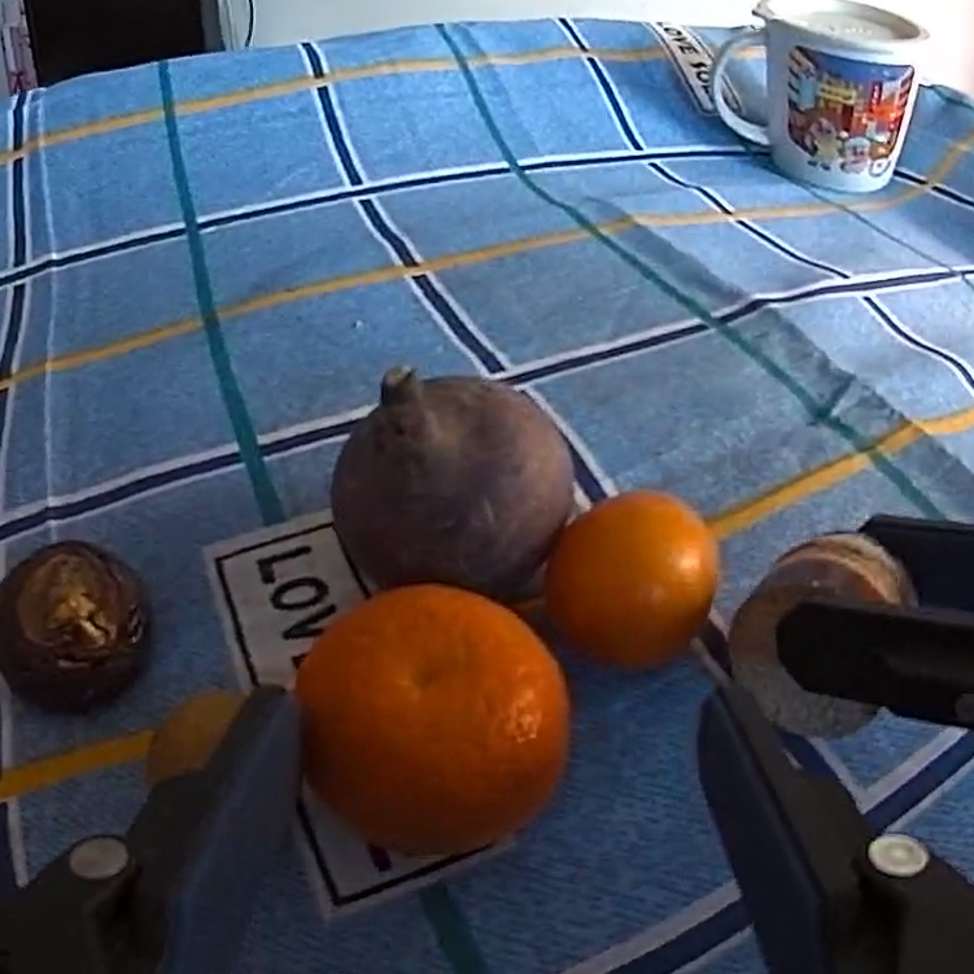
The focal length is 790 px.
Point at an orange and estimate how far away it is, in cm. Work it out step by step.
Pixel: (433, 703)
Edge pixels: (416, 585), (453, 853)
Apparent size = √((453 - 416)² + (853 - 585)²) = 271 px
Physical size ≈ 4.4 cm
Distance = focal length · physical size / apparent size = 790 · 4.4 / 271 = 12.8 cm
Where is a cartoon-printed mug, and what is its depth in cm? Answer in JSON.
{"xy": [844, 65], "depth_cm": 32.8}
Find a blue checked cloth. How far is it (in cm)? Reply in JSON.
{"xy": [117, 311], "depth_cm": 26.4}
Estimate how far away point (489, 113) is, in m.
0.372
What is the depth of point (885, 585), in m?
0.136
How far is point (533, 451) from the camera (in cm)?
15.3
